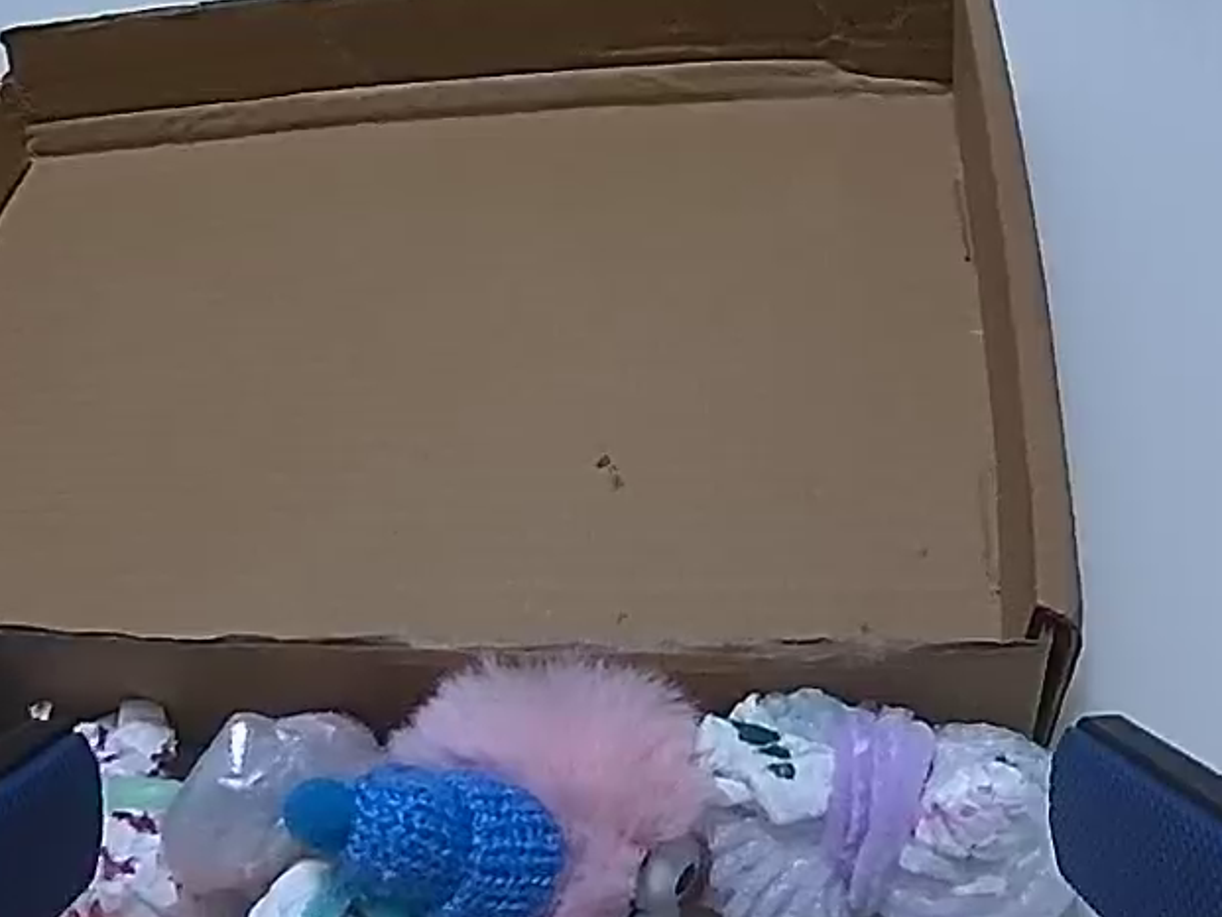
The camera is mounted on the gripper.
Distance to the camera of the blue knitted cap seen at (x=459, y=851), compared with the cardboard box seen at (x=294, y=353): closer.
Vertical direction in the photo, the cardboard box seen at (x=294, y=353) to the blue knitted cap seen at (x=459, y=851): down.
